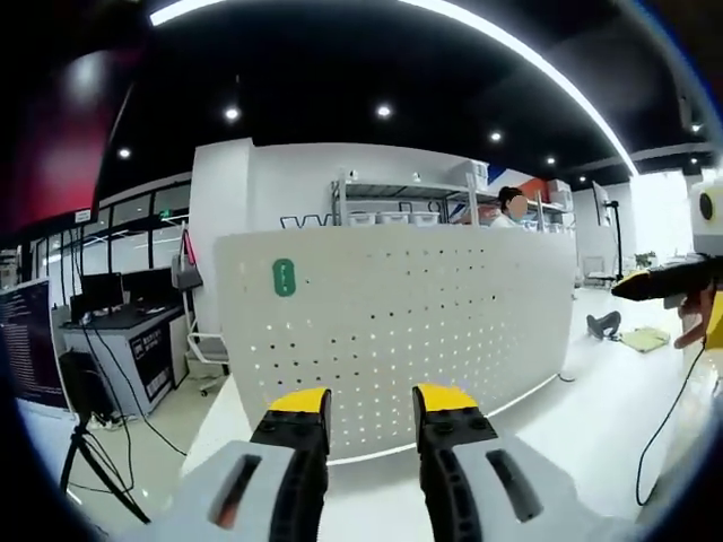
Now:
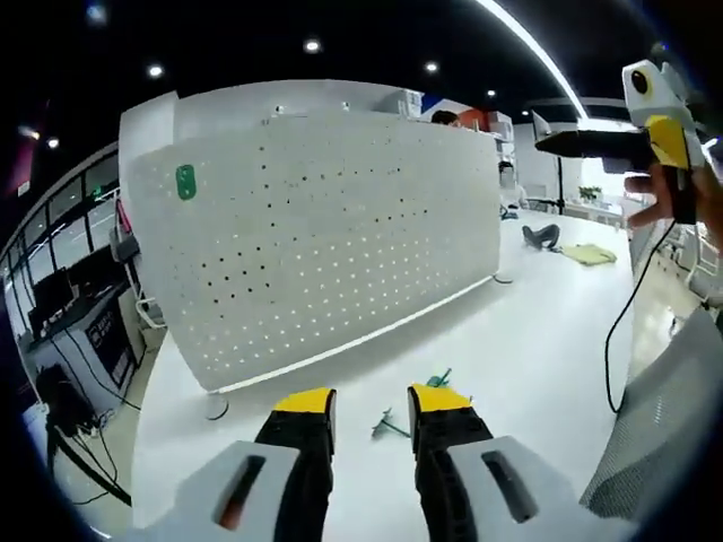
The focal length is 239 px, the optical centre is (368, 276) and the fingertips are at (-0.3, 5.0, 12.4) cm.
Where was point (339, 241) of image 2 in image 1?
[418, 339]
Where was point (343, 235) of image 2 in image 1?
[425, 336]
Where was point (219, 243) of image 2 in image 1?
[303, 330]
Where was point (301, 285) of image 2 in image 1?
[373, 379]
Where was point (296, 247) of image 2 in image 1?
[377, 345]
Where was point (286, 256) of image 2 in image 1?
[365, 352]
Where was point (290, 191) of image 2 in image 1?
[379, 288]
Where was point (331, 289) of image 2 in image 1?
[402, 386]
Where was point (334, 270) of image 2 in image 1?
[409, 367]
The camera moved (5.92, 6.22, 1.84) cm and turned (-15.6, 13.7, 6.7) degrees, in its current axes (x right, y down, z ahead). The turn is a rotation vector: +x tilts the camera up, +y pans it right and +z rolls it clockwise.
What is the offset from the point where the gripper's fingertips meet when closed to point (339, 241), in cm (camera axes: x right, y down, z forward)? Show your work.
In image 1: (418, 339)
Lens distortion: too large to triangulate
Depth ≈ 34.0 cm
Right of the camera = (x - centre x) · depth / focal length = (339 - 368) · 34.0 / 239 = -4.1 cm
Down from the camera = (y - centre y) · depth / focal length = (241 - 276) · 34.0 / 239 = -5.0 cm
From the fingertips = (right, down, depth) - fingertips = (-4.1, -5.0, 34.0) - (-0.3, 5.0, 12.4) = (-3.8, -10.0, 21.6) cm
Between the fingers? no
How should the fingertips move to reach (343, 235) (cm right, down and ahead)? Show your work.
In image 1: (425, 336)
Lens distortion: too large to triangulate
Depth ≈ 34.1 cm
Right of the camera = (x - centre x) · depth / focal length = (343 - 368) · 34.1 / 239 = -3.6 cm
Down from the camera = (y - centre y) · depth / focal length = (235 - 276) · 34.1 / 239 = -5.8 cm
From the fingertips = (right, down, depth) - fingertips = (-3.6, -5.8, 34.1) - (-0.3, 5.0, 12.4) = (-3.3, -10.8, 21.7) cm
Between the fingers? no
